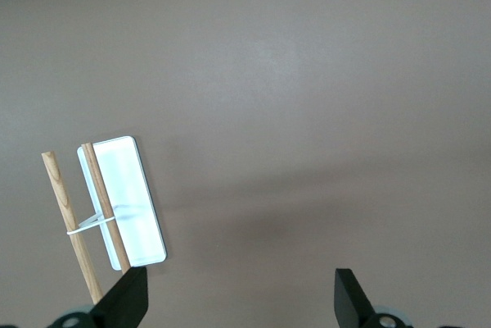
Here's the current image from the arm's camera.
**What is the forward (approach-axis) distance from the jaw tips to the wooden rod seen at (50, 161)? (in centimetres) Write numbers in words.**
twenty-eight centimetres

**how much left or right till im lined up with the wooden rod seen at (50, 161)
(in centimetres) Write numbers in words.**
twenty-nine centimetres left

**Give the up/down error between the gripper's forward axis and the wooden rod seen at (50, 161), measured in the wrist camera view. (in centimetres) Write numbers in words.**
three centimetres up

